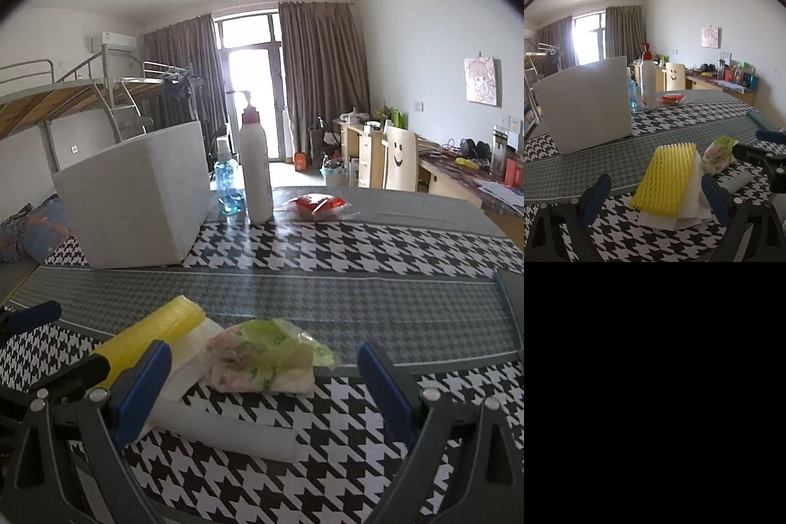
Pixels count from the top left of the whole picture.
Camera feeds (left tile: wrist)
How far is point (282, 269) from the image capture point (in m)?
0.267

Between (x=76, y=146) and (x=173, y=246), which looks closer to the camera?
(x=173, y=246)

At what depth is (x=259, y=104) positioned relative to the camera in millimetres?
3217

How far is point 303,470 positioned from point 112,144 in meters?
3.612

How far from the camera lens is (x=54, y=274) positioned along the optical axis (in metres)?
0.323

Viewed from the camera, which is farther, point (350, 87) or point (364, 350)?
point (350, 87)

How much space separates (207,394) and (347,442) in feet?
0.336

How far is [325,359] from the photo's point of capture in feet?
0.485

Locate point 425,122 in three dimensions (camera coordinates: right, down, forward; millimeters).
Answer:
(1310, -1152, 1432)

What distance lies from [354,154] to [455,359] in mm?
2553

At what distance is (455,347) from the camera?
154 millimetres

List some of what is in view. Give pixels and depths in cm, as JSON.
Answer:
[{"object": "tissue pack", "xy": [263, 359], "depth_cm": 14.9}, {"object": "white roll", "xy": [231, 433], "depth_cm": 12.3}, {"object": "smaller blue bottle", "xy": [228, 184], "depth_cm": 37.8}]

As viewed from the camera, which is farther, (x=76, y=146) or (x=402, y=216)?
(x=76, y=146)

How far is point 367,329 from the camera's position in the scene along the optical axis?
0.189 meters

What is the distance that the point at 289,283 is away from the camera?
0.246m

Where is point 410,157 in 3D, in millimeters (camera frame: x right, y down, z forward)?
(596, -431, 802)

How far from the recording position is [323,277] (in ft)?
0.821

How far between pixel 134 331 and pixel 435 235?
0.389m
